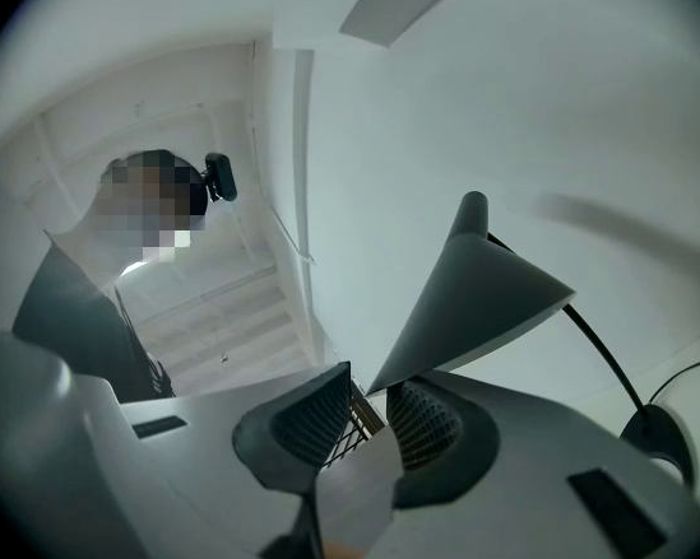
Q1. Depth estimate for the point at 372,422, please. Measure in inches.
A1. ~110.0 inches

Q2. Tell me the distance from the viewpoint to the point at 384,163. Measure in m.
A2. ~0.455 metres

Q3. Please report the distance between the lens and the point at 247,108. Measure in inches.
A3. ~43.3 inches

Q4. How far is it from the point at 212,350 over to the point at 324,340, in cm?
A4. ~282.5 centimetres

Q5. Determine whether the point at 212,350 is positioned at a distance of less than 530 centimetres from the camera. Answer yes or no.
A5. yes

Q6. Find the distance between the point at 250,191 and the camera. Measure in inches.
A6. ~69.0 inches

